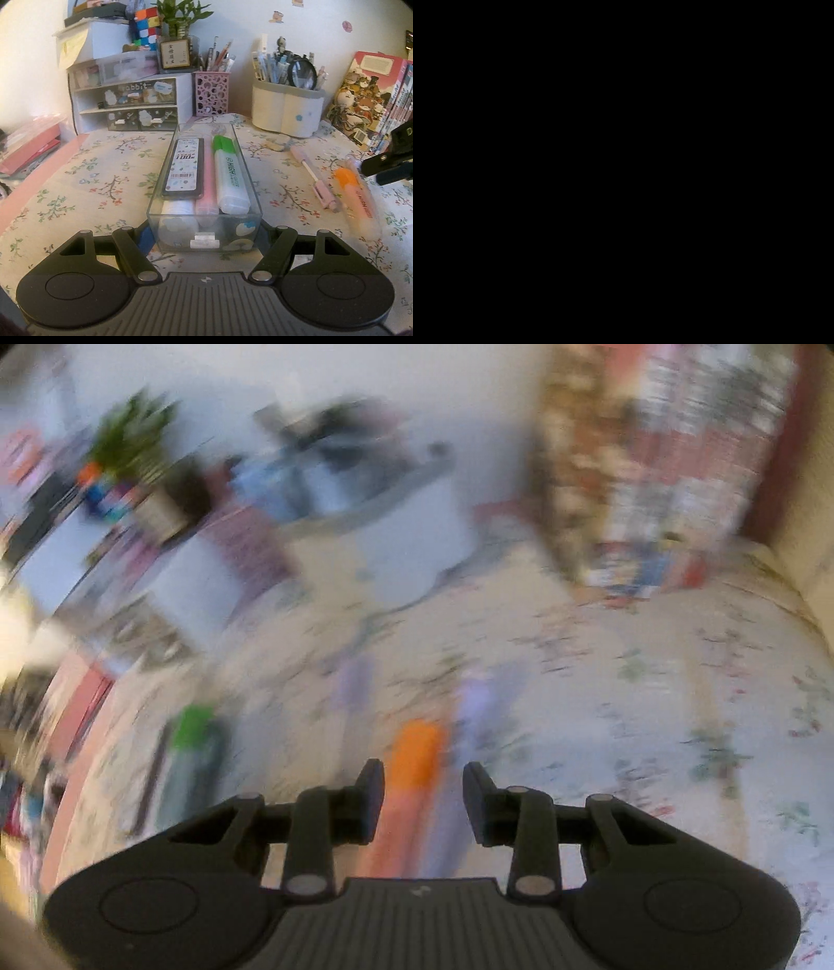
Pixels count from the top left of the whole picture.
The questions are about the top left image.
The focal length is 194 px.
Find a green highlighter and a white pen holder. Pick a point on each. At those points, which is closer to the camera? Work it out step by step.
Green highlighter: at (230, 173), depth ≈ 14.6 cm
White pen holder: at (287, 114), depth ≈ 28.9 cm
Compare the depths: 14.6 < 28.9
Closer to the camera: green highlighter
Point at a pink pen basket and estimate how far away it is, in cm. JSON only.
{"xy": [211, 93], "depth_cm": 36.4}
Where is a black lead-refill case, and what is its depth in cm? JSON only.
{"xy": [185, 168], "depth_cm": 15.6}
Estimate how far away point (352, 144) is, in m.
0.28
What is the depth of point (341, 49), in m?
0.30
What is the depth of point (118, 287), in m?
0.05
